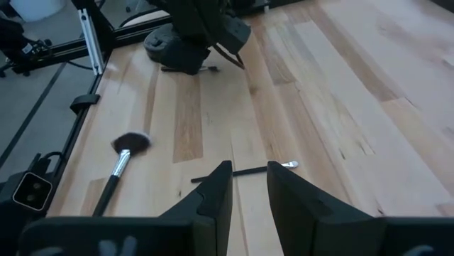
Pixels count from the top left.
Input: Of two statements, 'the brush handle at 111,185 is left of the centre' and 'the brush handle at 111,185 is right of the centre', which is true, the second or the first?
A. the second
B. the first
Output: B. the first
Input: Moving sideways, through which edge could the brush handle at 111,185 leave the frame after the shorter trip: right or left?
A. left
B. right
Output: A. left
